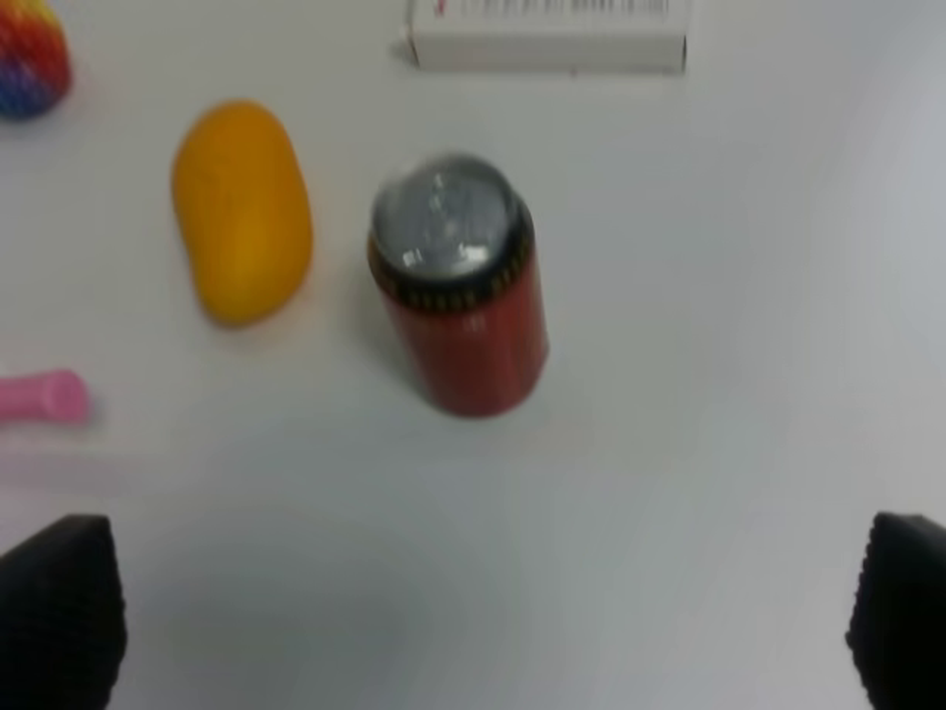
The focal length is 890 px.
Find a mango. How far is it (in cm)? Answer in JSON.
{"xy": [238, 185], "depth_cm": 42.1}
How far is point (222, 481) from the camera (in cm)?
41.3
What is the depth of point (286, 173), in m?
0.43
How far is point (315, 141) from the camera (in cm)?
50.0
